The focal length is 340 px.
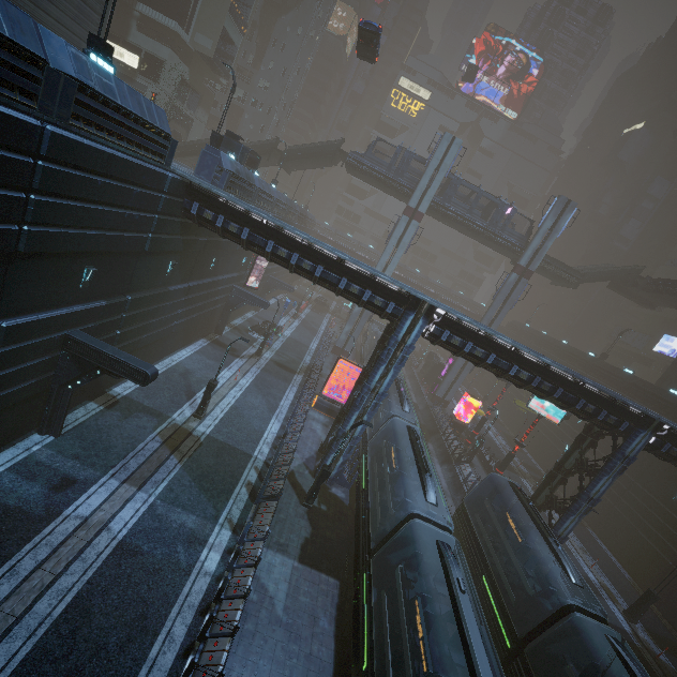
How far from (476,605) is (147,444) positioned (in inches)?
707

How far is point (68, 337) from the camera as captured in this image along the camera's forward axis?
13275mm

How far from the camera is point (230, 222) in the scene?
16725 millimetres

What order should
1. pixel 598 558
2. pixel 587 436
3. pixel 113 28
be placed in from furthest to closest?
pixel 113 28, pixel 598 558, pixel 587 436

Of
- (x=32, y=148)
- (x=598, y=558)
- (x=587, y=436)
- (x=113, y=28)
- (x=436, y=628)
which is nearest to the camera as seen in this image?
(x=32, y=148)

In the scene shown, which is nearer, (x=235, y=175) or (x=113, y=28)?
(x=235, y=175)

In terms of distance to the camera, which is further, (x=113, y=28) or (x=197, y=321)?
(x=113, y=28)

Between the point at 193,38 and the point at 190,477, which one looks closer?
the point at 190,477

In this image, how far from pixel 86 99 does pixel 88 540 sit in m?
14.2

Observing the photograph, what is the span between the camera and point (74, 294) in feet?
42.7

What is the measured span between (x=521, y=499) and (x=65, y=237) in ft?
77.0

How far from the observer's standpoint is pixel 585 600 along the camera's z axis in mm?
21697

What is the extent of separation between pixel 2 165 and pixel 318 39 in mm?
70632

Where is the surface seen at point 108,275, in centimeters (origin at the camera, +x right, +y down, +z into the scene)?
(-967, -264, 1440)

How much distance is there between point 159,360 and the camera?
23624 mm

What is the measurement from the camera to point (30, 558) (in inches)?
419

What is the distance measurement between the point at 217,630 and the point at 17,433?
1090 centimetres

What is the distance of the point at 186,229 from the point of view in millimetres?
18286

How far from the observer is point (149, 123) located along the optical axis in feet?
42.7

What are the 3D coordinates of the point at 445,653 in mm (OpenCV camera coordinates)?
(3242, 9606, 10484)

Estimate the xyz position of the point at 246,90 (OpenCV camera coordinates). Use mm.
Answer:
(-14970, -40482, 55744)

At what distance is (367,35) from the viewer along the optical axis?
24419 millimetres

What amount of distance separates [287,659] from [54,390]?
13.3 metres
